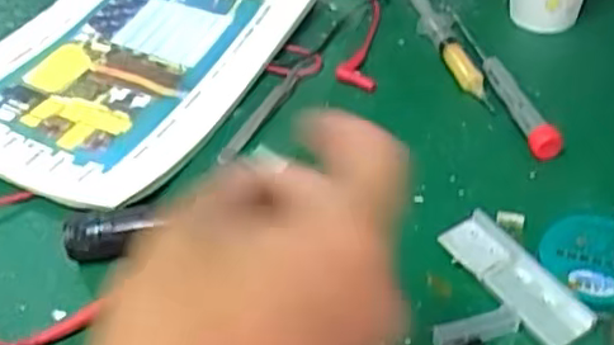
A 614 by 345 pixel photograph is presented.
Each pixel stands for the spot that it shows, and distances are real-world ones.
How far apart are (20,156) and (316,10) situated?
26.6 centimetres

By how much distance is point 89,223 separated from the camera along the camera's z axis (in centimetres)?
48.7

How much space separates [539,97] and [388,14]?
142 millimetres

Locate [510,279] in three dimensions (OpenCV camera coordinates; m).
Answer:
(0.117, 0.061, 0.457)

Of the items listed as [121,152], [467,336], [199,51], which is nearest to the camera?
[467,336]

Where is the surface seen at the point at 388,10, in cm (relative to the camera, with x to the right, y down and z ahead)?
(6.8, -13.4, 66.2)

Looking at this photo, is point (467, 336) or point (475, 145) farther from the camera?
point (475, 145)

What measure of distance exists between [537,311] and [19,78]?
41.4 cm

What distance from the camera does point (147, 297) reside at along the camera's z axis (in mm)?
245

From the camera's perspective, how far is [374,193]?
23.3cm

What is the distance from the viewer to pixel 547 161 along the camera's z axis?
53.1 centimetres

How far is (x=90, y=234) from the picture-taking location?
1.588 feet

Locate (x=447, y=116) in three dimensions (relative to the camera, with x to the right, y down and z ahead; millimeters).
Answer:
(101, -41, 575)

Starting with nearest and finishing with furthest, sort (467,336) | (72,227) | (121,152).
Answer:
1. (467,336)
2. (72,227)
3. (121,152)

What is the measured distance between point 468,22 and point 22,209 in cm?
38.9

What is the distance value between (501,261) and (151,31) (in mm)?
351

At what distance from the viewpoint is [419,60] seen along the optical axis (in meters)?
0.63

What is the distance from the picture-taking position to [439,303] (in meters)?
0.46

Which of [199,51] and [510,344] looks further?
[199,51]

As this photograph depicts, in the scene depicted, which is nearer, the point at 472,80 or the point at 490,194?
the point at 490,194

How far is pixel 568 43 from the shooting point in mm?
654

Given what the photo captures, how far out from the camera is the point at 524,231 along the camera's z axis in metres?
0.49

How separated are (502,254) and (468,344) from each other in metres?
0.07
